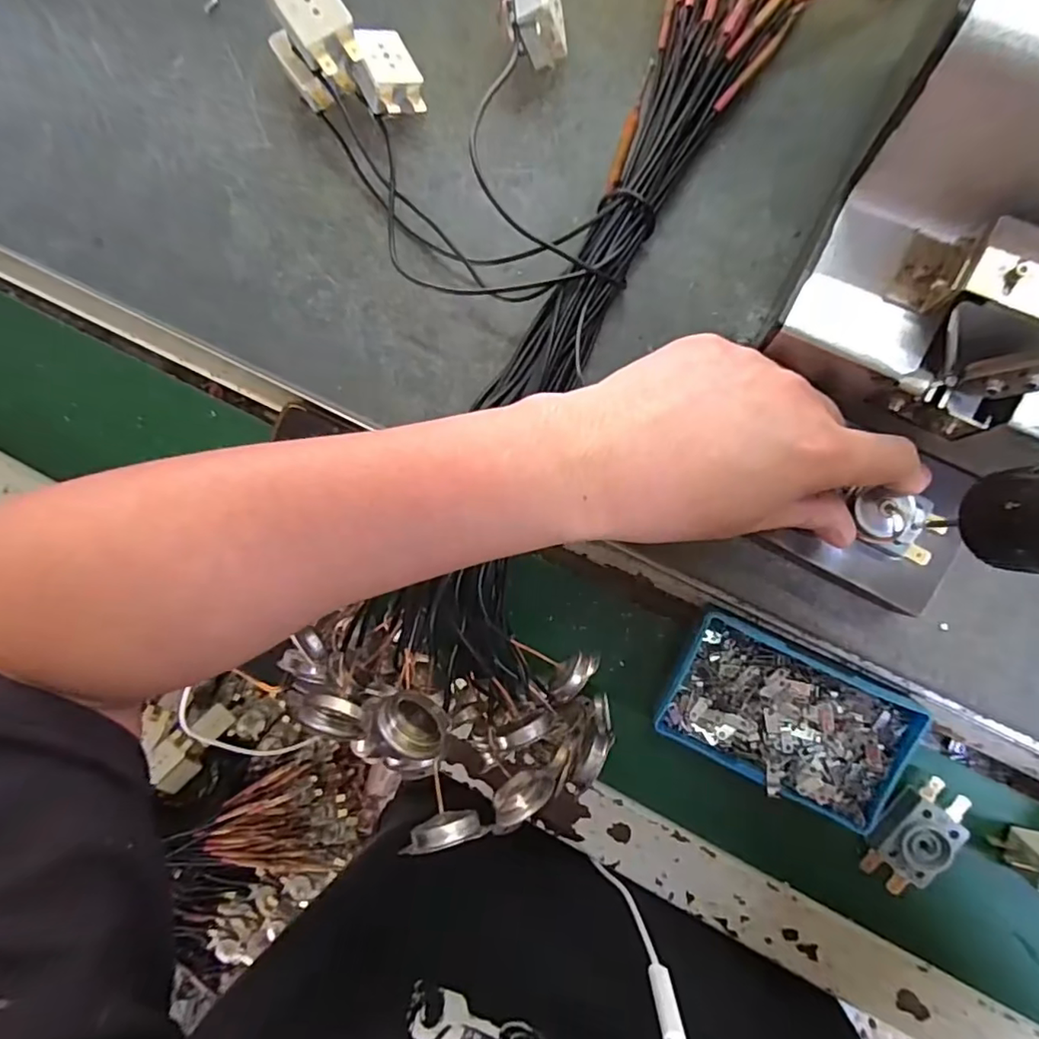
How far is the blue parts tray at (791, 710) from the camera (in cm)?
30.5
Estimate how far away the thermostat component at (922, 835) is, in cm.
29.3
